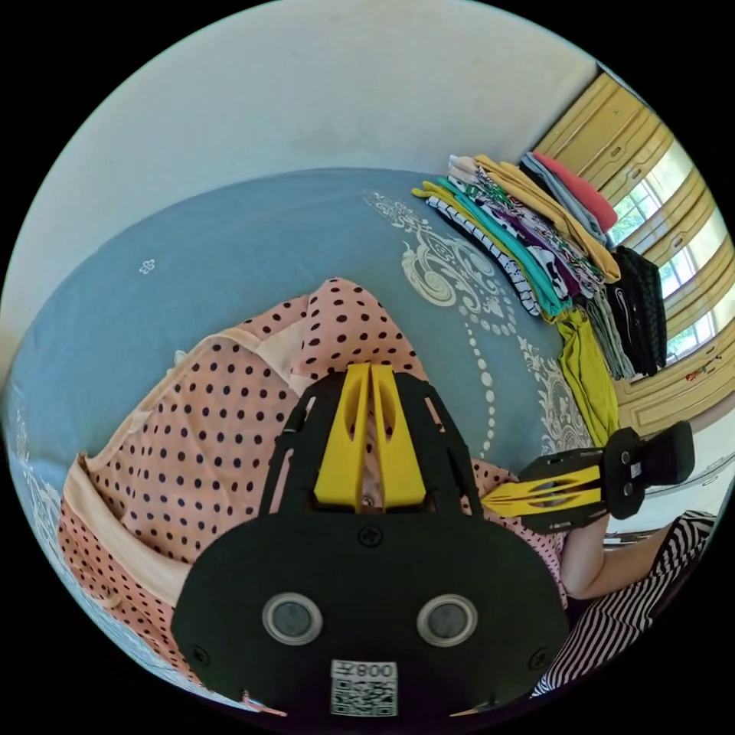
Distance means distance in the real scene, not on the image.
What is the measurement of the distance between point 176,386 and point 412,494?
18.0cm

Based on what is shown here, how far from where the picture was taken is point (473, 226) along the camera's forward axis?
320 millimetres

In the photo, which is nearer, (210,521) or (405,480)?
(405,480)

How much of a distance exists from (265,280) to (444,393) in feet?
0.687

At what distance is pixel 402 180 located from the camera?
368mm

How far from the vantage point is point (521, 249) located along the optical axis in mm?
283

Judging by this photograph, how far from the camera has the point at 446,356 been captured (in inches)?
8.95

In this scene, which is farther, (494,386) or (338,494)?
(494,386)

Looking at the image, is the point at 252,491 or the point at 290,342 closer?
the point at 252,491

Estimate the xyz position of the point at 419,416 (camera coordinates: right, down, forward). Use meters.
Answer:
(0.021, 0.018, 0.088)

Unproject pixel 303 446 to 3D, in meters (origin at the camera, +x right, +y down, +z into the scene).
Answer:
(-0.025, 0.027, 0.076)

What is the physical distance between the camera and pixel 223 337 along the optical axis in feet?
0.499

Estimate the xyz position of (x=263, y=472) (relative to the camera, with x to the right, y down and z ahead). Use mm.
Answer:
(-73, 68, 129)

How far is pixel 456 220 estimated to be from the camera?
33.4cm

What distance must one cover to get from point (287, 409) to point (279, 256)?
6.22 inches

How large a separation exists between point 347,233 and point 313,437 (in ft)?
0.851

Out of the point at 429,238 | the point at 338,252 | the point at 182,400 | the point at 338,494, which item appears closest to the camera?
the point at 338,494

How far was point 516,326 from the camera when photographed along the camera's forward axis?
0.993ft

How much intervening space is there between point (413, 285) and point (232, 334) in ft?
0.673

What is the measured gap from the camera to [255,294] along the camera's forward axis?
0.174 metres

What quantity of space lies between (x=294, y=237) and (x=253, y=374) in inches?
6.51

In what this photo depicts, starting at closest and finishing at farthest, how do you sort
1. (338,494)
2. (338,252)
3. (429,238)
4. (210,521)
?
(338,494) < (210,521) < (338,252) < (429,238)

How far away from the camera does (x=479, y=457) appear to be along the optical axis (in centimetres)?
20.1
